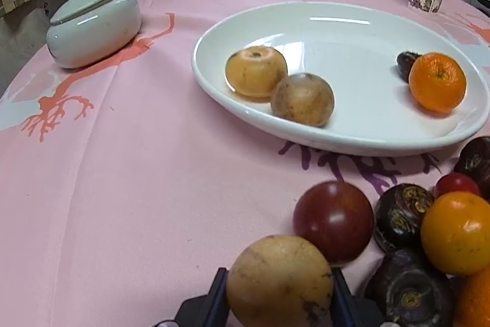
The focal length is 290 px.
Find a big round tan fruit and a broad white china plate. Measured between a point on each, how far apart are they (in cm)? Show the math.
Big round tan fruit: at (279, 283), depth ≈ 9.6 cm
Broad white china plate: at (349, 45), depth ≈ 26.8 cm
Offset across the image ≈ 20.6 cm
Depth offset = 26.8 - 9.6 = 17.2 cm
Total distance = √(offset across the image² + depth offset²) = √(20.6² + 17.2²) = 26.8 cm
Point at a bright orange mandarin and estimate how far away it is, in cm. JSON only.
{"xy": [436, 77], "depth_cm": 17.2}
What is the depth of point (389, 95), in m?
0.22
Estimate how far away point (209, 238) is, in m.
0.15
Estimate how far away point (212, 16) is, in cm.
31.6
